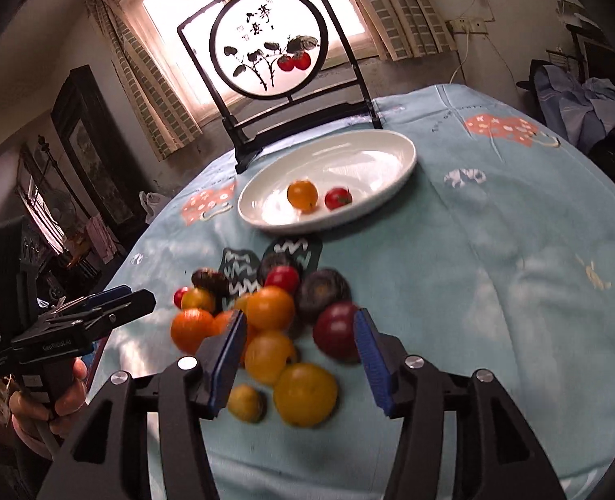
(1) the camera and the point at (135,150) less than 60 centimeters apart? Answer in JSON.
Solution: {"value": false}
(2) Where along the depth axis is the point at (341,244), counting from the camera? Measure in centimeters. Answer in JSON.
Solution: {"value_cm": 24.6}
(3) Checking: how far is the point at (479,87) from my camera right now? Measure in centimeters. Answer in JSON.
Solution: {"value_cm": 75.9}
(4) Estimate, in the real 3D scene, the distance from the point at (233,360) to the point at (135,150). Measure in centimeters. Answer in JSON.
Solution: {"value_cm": 184.2}
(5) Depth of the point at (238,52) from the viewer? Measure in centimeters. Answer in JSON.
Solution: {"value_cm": 44.1}
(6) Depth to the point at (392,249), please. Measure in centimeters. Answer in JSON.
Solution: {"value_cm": 21.4}
